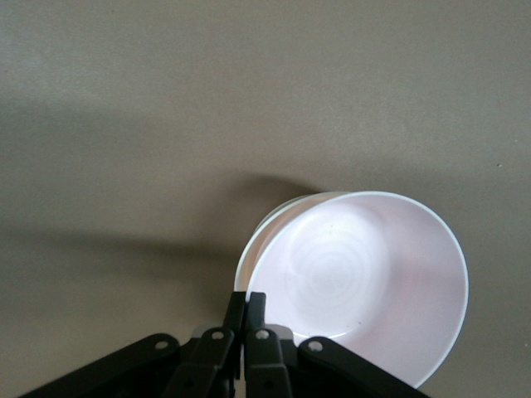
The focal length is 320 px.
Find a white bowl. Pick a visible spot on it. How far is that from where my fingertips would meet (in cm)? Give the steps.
Where the fingertips would meet: at (247, 324), depth ≈ 16.4 cm
White bowl: at (363, 271), depth ≈ 20.2 cm
Ahead = object depth - fingertip depth = 20.2 - 16.4 = 3.8 cm
Right of the fingertips ≈ 7.0 cm
Down from the fingertips ≈ -1.9 cm
Total distance = √(ahead² + right² + down²) = √(3.8² + 7.0² + (-1.9)²) = 8.2 cm
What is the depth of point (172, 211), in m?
0.215
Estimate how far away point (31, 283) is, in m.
0.211
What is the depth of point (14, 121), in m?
0.190
